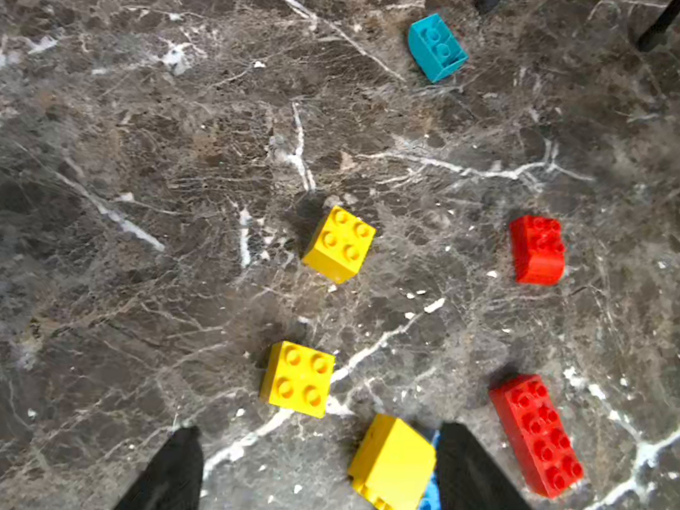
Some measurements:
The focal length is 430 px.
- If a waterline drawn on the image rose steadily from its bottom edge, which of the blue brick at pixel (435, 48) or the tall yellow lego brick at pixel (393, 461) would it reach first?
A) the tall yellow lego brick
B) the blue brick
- A) the tall yellow lego brick
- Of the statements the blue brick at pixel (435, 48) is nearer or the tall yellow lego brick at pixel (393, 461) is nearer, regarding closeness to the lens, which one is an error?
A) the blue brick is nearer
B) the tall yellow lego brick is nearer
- A) the blue brick is nearer
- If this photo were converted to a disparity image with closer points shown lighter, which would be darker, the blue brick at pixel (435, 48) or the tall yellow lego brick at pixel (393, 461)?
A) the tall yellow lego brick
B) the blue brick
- B) the blue brick
